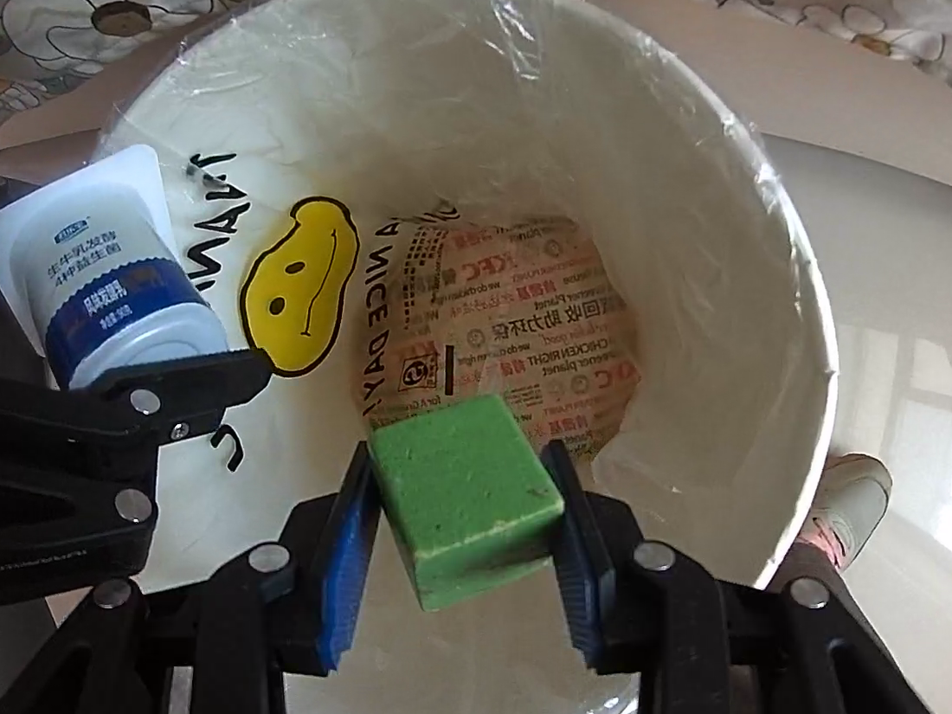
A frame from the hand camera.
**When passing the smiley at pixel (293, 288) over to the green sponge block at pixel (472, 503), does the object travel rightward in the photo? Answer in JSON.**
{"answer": "yes"}

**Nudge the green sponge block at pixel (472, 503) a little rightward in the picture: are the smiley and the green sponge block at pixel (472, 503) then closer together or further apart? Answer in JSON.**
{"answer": "further apart"}

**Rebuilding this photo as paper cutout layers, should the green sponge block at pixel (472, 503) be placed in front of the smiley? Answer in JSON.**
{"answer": "yes"}

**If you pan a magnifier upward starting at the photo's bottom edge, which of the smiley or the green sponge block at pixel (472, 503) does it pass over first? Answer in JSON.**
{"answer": "the green sponge block"}

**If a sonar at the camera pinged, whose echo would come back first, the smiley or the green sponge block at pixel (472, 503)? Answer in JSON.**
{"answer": "the green sponge block"}

